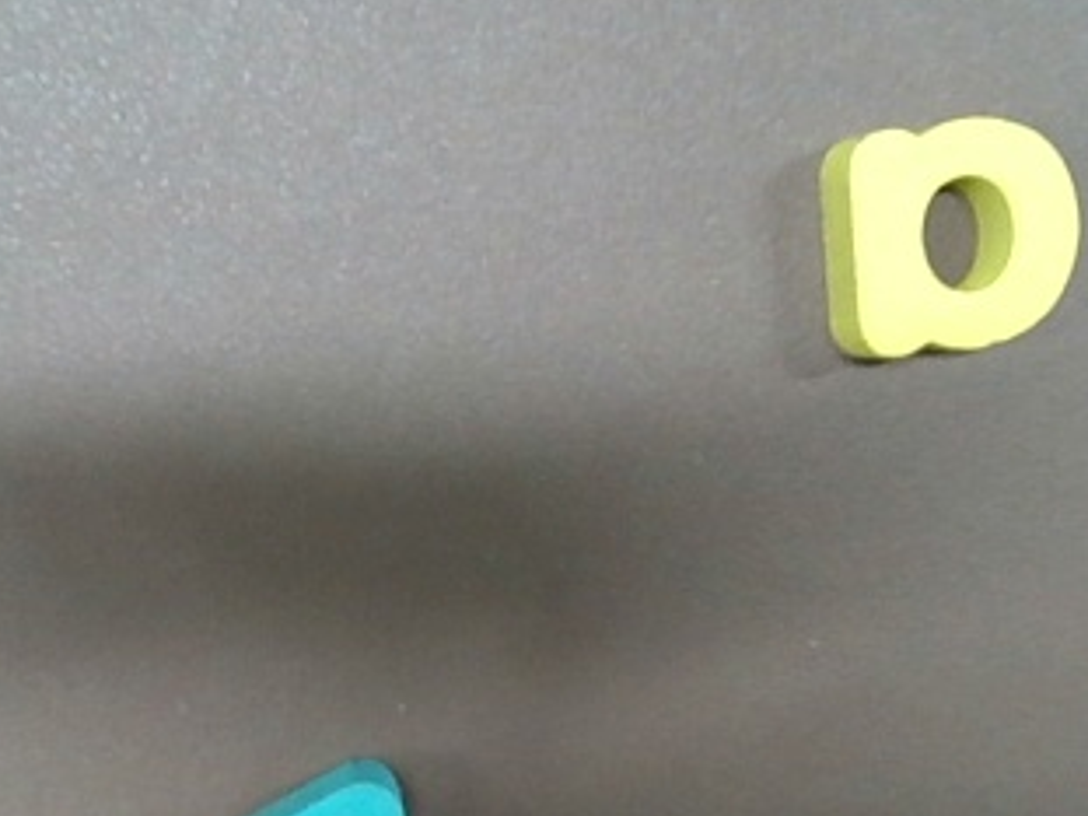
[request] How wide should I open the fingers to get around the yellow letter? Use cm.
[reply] 2.7
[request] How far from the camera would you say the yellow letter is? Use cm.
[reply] 14.3
